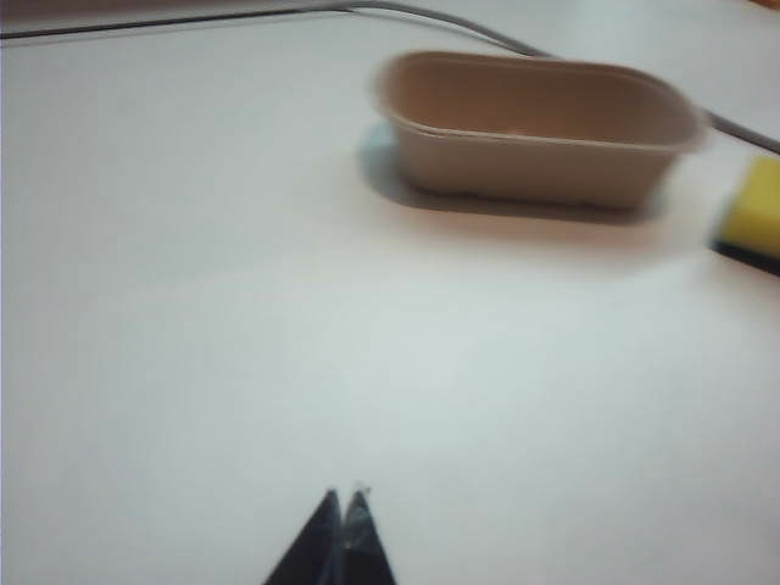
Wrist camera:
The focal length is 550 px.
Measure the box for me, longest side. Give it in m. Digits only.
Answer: 0.16
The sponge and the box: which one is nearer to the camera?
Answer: sponge
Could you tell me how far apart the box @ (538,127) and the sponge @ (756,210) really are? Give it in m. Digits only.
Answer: 0.14
